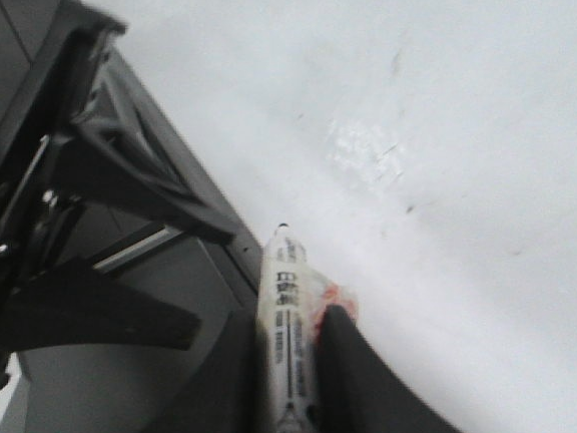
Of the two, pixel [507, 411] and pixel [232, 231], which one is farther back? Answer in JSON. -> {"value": "pixel [507, 411]"}
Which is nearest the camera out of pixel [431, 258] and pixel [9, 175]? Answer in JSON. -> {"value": "pixel [9, 175]"}
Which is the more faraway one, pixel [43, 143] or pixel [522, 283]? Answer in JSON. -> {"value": "pixel [522, 283]"}
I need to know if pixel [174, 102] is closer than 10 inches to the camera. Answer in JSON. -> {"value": false}
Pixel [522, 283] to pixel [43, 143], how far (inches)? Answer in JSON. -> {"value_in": 9}
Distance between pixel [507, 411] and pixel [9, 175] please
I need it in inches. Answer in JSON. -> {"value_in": 9}
